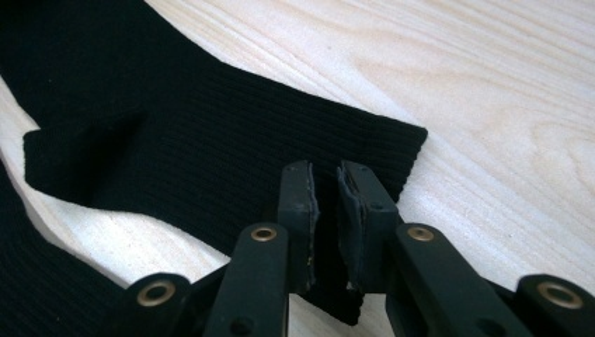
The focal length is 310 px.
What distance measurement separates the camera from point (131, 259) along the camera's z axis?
11.7 centimetres

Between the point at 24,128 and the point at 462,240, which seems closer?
the point at 462,240

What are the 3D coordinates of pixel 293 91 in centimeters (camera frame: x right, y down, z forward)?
(-0.1, -3.0, 12.1)

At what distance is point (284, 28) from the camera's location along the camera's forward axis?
0.500 feet

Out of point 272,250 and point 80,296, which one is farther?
point 80,296

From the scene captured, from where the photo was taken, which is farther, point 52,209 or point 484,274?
point 52,209

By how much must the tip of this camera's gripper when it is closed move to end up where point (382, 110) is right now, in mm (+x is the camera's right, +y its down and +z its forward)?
(28, -31, 18)

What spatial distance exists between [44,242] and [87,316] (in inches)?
2.04

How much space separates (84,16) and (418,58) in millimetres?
177

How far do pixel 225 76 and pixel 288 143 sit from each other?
47 millimetres

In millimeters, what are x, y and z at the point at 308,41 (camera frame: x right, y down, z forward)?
(5, -61, 148)

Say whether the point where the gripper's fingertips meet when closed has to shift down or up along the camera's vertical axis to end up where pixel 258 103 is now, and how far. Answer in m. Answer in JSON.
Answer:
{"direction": "up", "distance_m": 0.032}

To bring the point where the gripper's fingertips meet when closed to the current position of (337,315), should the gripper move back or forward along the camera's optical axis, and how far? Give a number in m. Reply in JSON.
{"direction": "back", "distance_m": 0.026}

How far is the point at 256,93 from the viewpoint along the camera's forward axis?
0.402 feet

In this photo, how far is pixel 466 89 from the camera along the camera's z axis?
130 mm

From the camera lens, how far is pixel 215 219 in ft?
0.32

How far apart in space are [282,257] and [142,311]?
2.6 cm

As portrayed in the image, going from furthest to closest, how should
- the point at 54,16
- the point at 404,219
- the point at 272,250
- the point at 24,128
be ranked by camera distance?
the point at 54,16
the point at 24,128
the point at 404,219
the point at 272,250

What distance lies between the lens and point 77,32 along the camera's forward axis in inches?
6.34

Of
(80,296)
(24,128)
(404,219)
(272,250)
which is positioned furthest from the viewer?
(24,128)

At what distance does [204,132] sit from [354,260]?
72 millimetres

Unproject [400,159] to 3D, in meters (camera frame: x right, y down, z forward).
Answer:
(0.034, -0.003, 0.099)

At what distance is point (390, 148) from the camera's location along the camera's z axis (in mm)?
100

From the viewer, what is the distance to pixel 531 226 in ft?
0.35

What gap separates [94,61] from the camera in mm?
149

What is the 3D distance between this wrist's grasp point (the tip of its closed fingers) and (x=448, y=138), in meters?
0.06
